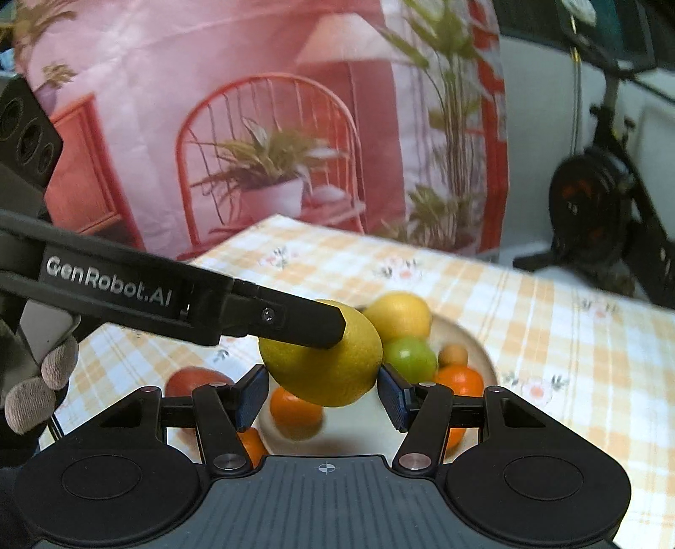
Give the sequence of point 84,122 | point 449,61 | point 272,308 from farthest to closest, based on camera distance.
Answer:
point 449,61
point 84,122
point 272,308

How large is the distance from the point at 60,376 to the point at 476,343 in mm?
289

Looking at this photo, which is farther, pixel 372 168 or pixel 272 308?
pixel 372 168

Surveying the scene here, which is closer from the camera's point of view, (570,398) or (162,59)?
(570,398)

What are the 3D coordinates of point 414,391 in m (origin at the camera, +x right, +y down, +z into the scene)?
(0.032, 0.034, 0.104)

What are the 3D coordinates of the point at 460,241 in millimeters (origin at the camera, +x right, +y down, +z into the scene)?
(418, -165, 884)

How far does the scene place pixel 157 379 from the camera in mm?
311

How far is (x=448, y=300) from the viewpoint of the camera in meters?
0.348

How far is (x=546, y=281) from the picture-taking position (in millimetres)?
341

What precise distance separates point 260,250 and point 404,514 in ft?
1.703

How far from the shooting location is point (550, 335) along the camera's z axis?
26.8cm

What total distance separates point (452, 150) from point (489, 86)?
0.795 ft

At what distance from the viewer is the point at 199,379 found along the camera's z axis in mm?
228

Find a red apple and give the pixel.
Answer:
(192, 380)

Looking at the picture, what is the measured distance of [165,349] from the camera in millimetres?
353

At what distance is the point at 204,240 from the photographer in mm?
684

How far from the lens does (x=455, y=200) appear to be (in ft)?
2.652

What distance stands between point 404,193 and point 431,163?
0.113 meters
